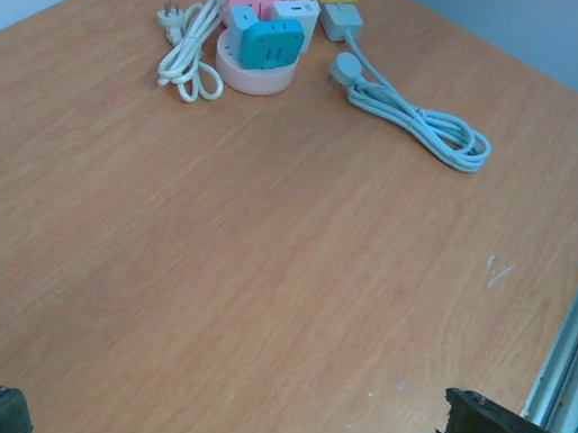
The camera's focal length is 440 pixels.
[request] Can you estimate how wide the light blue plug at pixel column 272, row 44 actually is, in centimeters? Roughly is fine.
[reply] Just about 7 centimeters.
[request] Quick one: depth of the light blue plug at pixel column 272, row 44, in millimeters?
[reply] Somewhere near 477 millimeters.
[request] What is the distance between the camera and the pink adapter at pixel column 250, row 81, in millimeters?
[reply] The pink adapter at pixel column 250, row 81 sits about 515 millimeters away.
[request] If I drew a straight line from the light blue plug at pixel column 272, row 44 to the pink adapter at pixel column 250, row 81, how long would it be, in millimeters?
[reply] That's roughly 51 millimeters.
